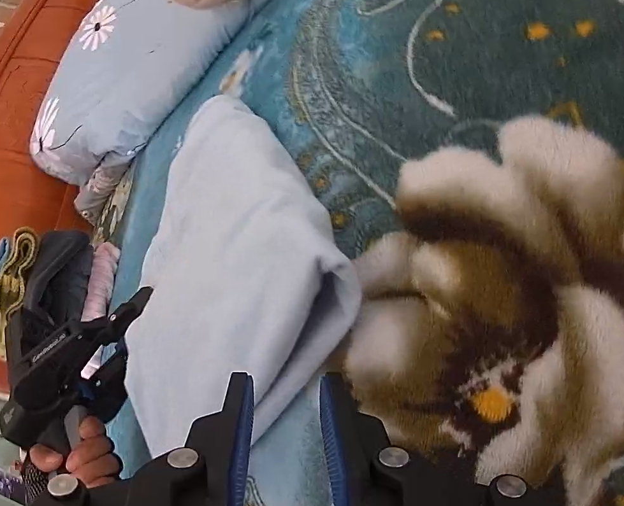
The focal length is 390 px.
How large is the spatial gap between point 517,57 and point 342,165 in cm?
9.9

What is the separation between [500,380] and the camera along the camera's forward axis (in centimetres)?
9.6

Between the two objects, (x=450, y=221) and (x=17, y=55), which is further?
(x=17, y=55)

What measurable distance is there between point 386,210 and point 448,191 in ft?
0.097

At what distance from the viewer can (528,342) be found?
94 millimetres

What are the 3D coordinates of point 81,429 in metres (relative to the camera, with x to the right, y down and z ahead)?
(-0.177, 0.135, 0.242)

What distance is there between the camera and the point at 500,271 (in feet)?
0.351

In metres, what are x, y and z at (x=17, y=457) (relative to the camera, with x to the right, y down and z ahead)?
(-0.997, 0.681, 0.910)

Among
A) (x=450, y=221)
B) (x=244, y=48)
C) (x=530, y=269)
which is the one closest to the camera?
(x=530, y=269)

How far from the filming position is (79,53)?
83.8cm

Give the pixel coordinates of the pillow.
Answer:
(132, 63)

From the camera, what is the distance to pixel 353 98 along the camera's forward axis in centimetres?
19.7

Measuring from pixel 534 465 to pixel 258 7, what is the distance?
45.5 cm

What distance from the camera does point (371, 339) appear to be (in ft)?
0.453

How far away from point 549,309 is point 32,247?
26.04 inches

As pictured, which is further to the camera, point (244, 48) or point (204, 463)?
point (244, 48)

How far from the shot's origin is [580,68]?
0.096 metres

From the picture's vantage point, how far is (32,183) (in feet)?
3.081
